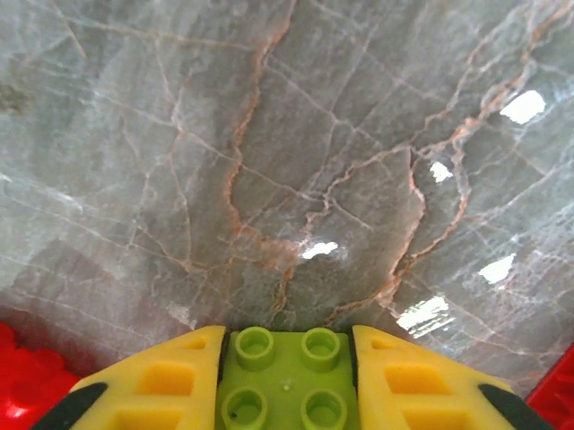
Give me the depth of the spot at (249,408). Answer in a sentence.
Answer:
The spot at (249,408) has a depth from the camera of 76 millimetres.
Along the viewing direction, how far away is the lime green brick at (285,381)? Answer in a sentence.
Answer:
From where the picture was taken, the lime green brick at (285,381) is about 80 millimetres away.
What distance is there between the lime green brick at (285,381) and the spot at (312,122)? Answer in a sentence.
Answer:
The segment joining the lime green brick at (285,381) and the spot at (312,122) has a length of 58 millimetres.
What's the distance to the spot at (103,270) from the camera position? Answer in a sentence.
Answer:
In camera coordinates, the spot at (103,270) has a depth of 88 millimetres.
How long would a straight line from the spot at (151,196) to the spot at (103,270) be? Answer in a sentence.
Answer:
The spot at (103,270) lies at a distance from the spot at (151,196) of about 28 millimetres.
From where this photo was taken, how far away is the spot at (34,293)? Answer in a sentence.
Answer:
The distance from the camera to the spot at (34,293) is 95 millimetres.
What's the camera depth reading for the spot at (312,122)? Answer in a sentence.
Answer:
Relative to the camera, the spot at (312,122) sits at a depth of 65 millimetres.
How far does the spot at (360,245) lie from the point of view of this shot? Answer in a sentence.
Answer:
The z-distance from the camera to the spot at (360,245) is 78 millimetres.
